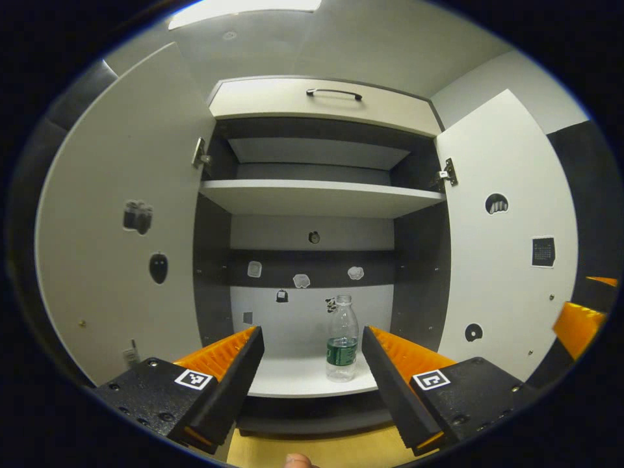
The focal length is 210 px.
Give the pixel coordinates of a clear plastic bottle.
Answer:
(342, 338)

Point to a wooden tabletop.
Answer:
(315, 452)

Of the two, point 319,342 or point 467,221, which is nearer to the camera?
point 467,221

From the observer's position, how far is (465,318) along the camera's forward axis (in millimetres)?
252

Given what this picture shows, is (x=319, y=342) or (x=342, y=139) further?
(x=319, y=342)

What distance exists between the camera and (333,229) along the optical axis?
1.846ft

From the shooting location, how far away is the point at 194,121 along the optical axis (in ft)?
0.765

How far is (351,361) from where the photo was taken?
335 millimetres

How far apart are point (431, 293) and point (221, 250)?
491mm

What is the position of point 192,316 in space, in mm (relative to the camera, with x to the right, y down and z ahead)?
(-184, 142, 256)

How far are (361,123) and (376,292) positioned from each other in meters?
0.487

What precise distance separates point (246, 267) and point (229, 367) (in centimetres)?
46.7

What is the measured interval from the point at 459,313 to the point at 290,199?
40.7cm

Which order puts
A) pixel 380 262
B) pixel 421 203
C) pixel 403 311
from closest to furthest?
1. pixel 421 203
2. pixel 403 311
3. pixel 380 262

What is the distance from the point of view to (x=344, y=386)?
297mm

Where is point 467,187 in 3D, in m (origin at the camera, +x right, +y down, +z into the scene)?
(0.274, -0.095, 0.285)

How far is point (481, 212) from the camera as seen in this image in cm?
25.1

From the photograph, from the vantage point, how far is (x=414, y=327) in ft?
1.355

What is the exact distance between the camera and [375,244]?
1.865ft
